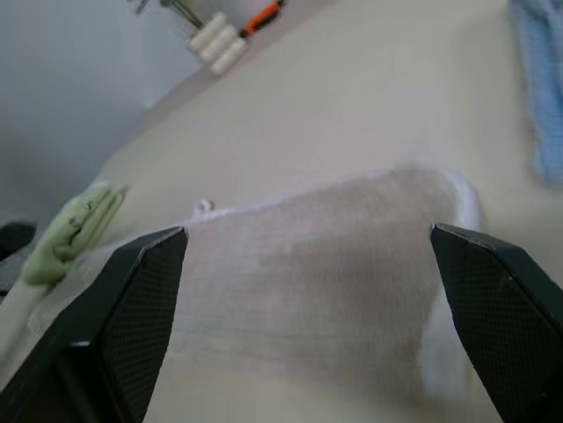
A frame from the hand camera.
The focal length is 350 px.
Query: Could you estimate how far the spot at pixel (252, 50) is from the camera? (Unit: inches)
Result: The depth is 23.5 in.
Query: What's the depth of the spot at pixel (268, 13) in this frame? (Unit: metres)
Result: 0.660 m.
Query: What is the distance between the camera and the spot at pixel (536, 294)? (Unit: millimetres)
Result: It's roughly 62 mm from the lens.
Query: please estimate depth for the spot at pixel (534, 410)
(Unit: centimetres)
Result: It's about 6.1 cm away.
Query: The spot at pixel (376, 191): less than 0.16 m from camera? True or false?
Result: false
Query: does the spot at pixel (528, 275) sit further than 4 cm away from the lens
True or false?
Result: true
